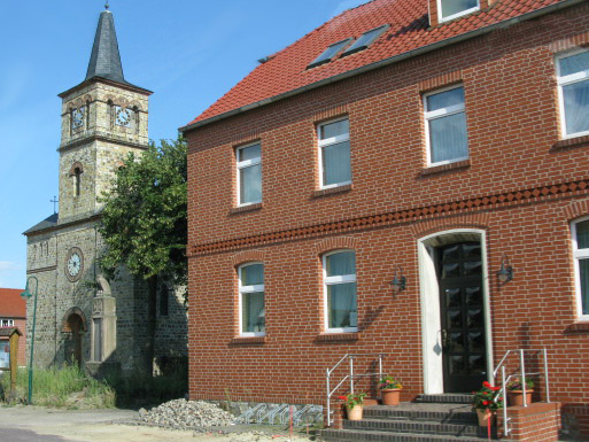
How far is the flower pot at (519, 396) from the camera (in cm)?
1071.9
